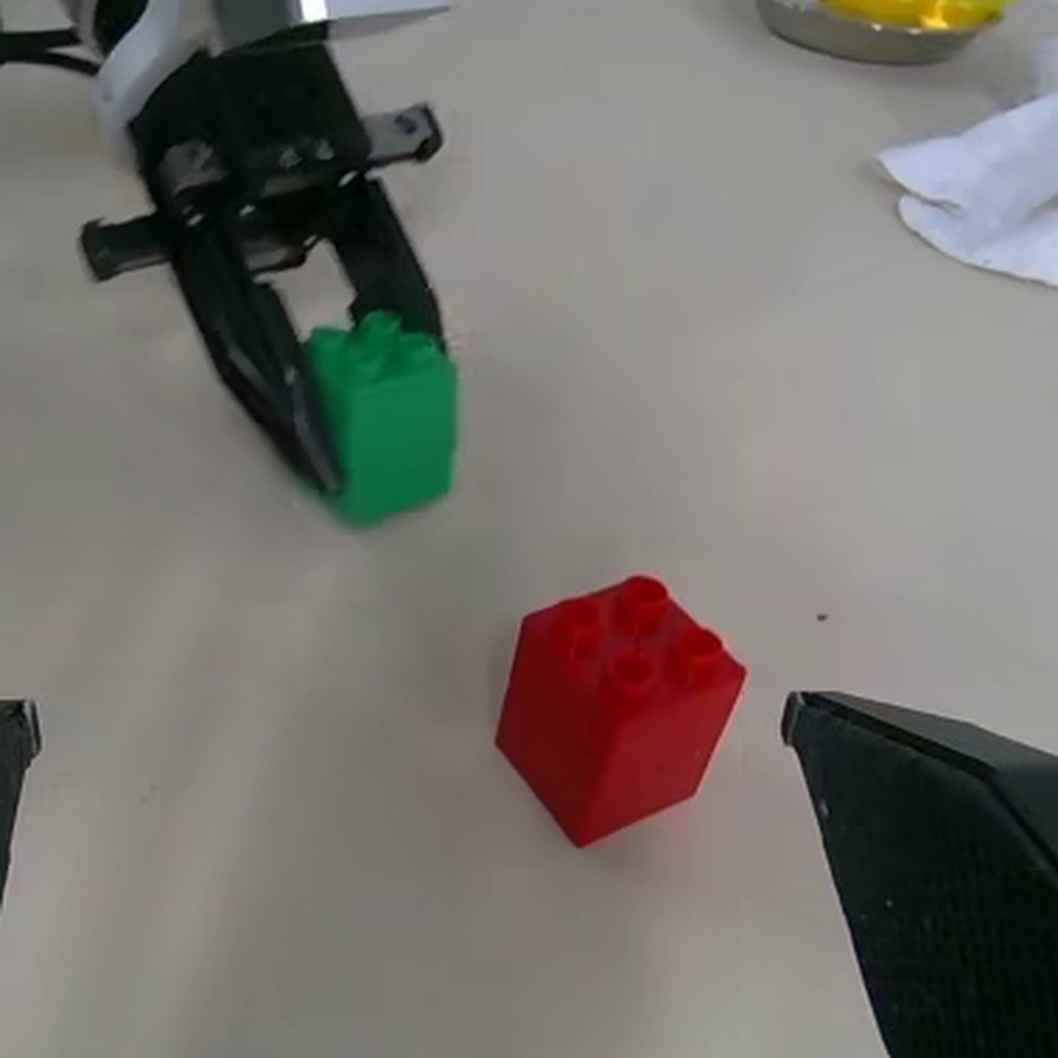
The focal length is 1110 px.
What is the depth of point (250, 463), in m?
0.300
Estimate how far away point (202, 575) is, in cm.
26.8
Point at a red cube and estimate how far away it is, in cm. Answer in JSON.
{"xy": [622, 689], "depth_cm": 19.4}
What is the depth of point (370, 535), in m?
0.282
